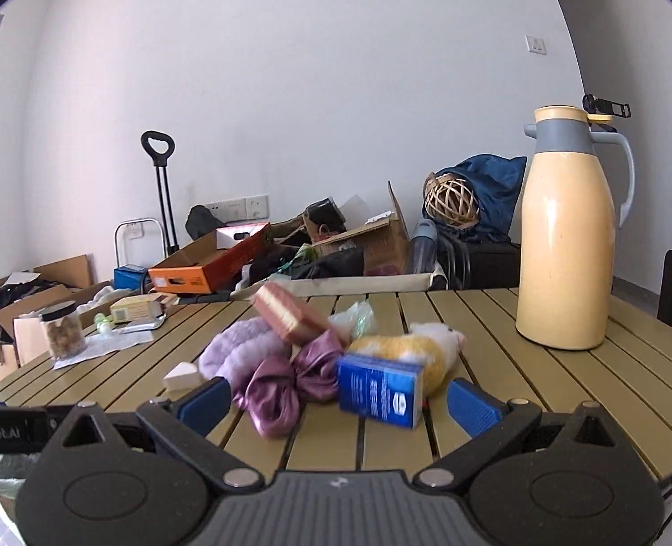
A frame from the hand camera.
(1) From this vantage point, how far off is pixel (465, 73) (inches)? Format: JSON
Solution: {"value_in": 41.7}
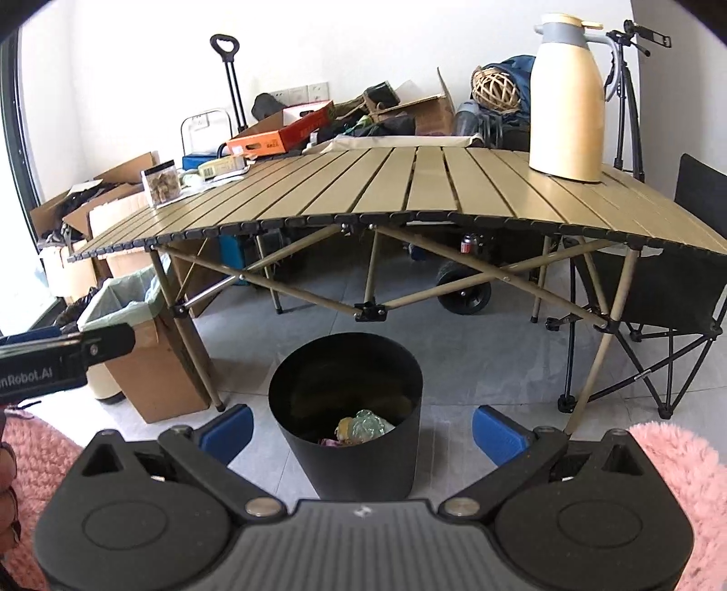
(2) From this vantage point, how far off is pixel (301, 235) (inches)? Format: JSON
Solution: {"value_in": 39.7}
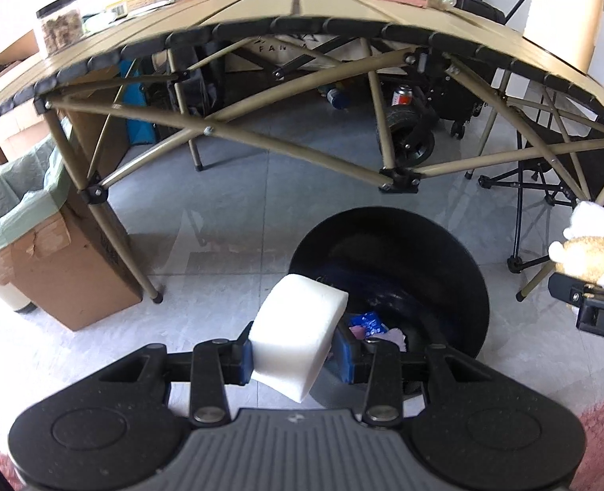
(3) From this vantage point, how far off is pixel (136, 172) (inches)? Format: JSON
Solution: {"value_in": 32.8}
